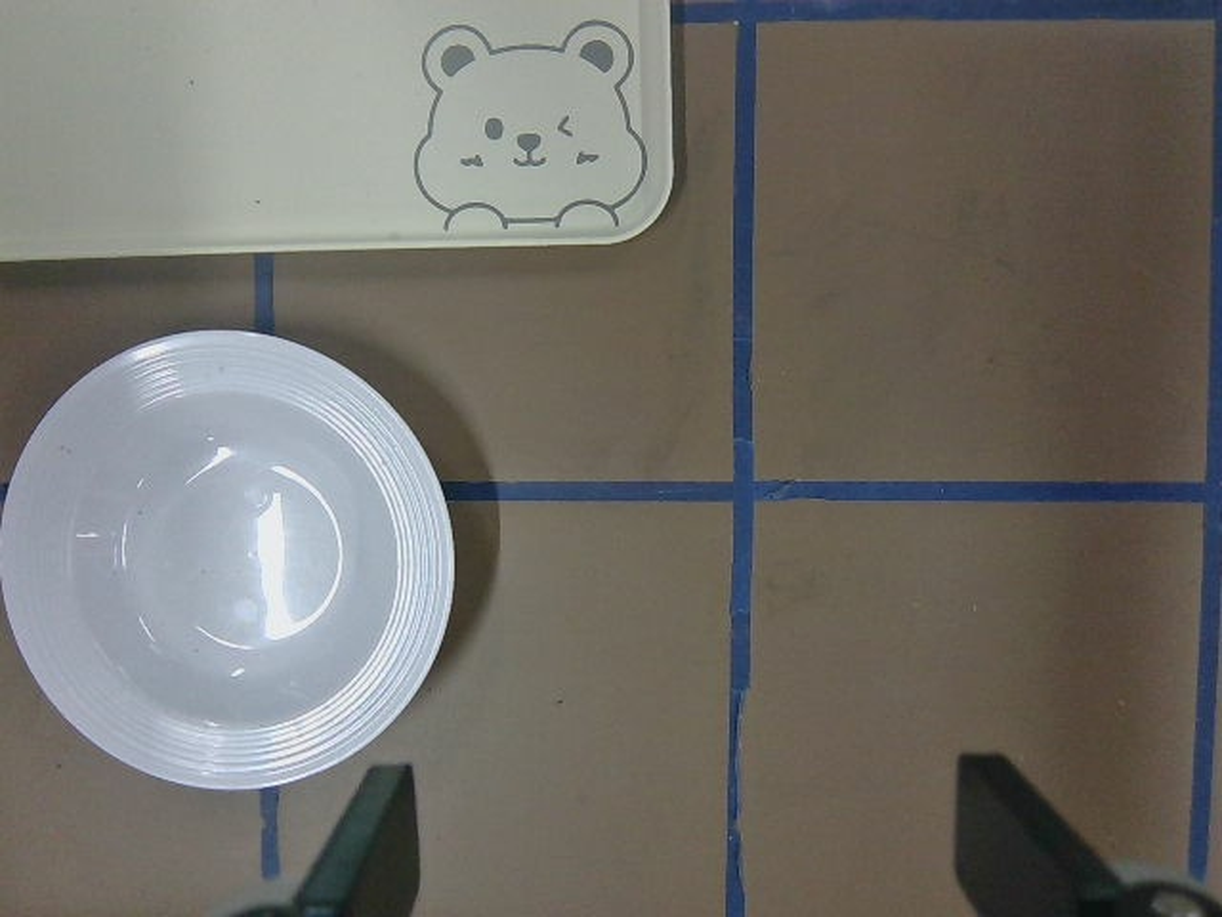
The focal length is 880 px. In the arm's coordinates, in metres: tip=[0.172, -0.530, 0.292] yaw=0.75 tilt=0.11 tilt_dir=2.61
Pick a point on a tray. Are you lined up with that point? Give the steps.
Tray: pixel (231, 170)
Spot straight below the gripper: (660, 579)
Gap right in the image: about -0.211 m
Gap up in the image: about 0.209 m
Image right, in the arm's axes = (cos(yaw), sin(yaw)) = (cos(0.75), sin(0.75)) = (0.732, 0.682)
Image up, in the arm's axes = (-sin(yaw), cos(yaw)) = (-0.682, 0.732)
Move = gap right * image right + gap up * image up = -0.211 * (0.732, 0.682) + 0.209 * (-0.682, 0.732) = (-0.297, 0.009) m
New position = tip + move = (0.172, -0.530) + (-0.297, 0.009) = (-0.125, -0.521) m
Distance to move = sqrt((-0.297)^2 + 0.009^2) = 0.297 m
Lined up (within 0.02 m)? 0.297 >= 0.02, so no
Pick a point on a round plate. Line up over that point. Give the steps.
Round plate: pixel (226, 553)
Spot straight below the gripper: (660, 579)
Gap right in the image: about -0.220 m
Gap up in the image: about 0.018 m
Image right, in the arm's axes = (cos(yaw), sin(yaw)) = (cos(0.75), sin(0.75)) = (0.732, 0.682)
Image up, in the arm's axes = (-sin(yaw), cos(yaw)) = (-0.682, 0.732)
Move = gap right * image right + gap up * image up = -0.220 * (0.732, 0.682) + 0.018 * (-0.682, 0.732) = (-0.173, -0.137) m
New position = tip + move = (0.172, -0.530) + (-0.173, -0.137) = (-0.001, -0.667) m
Distance to move = sqrt((-0.173)^2 + (-0.137)^2) = 0.221 m
Lined up before the move (within 0.02 m)? 0.221 >= 0.02, so no
